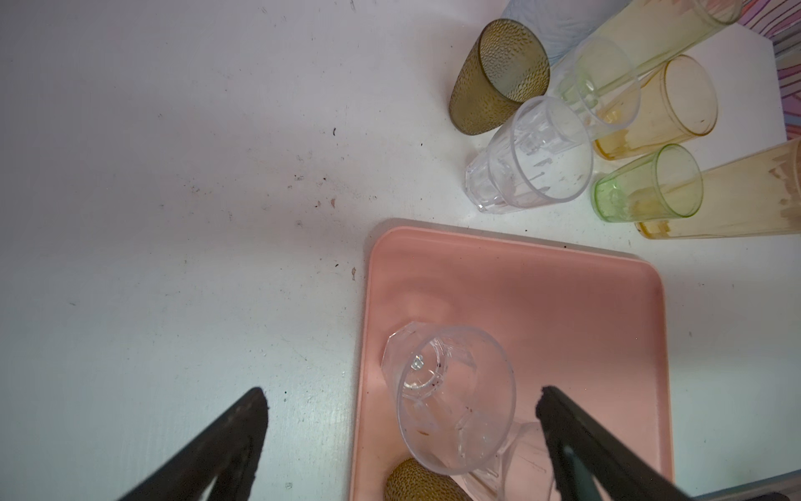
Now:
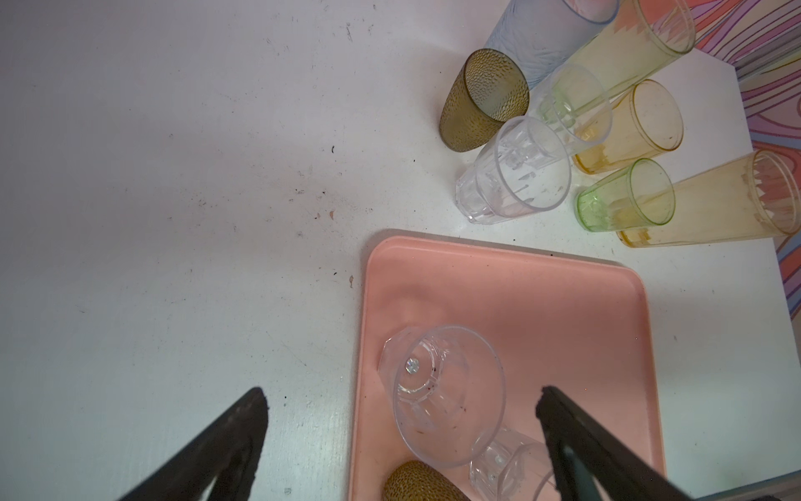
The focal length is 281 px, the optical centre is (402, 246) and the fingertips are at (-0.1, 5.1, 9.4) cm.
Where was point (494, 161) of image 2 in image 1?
[509, 146]
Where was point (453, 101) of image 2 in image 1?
[465, 79]
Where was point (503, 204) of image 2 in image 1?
[516, 192]
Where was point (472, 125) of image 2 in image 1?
[486, 106]
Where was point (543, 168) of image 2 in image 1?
[561, 154]
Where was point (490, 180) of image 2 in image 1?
[503, 166]
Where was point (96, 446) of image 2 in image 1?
[92, 441]
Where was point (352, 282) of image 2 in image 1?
[355, 274]
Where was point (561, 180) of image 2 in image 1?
[581, 168]
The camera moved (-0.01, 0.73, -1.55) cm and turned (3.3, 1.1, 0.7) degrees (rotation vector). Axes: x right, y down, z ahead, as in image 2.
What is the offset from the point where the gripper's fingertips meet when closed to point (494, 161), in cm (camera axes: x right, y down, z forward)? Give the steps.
Match in image 1: (509, 146)
Lens distortion: small
Corrected for the turn = (509, 146) rotated by (-3.3, -1.1, -0.7) degrees = (500, 163)
Shift in x = 500 - 494 = 6 px, too small to triangulate
Depth by eye ~ 23.8 cm
Right of the camera ~ 7.8 cm
Down from the camera ~ -6.7 cm
From the fingertips = (right, down, depth) - fingertips = (7.8, -6.7, 23.8) - (-0.1, 5.1, 9.4) = (7.9, -11.8, 14.4) cm
Would the fingertips close on that exact spot? no
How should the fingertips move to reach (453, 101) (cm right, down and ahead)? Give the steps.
Match in image 1: (465, 79)
Lens distortion: small
Corrected for the turn = (465, 79) rotated by (-3.3, -1.1, -0.7) degrees = (456, 100)
Shift in x = 456 - 453 = 3 px, too small to triangulate
Depth by eye ~ 27.3 cm
Right of the camera ~ 4.9 cm
Down from the camera ~ -13.1 cm
From the fingertips = (right, down, depth) - fingertips = (4.9, -13.1, 27.3) - (-0.1, 5.1, 9.4) = (5.0, -18.2, 17.9) cm
Would the fingertips close on that exact spot? no
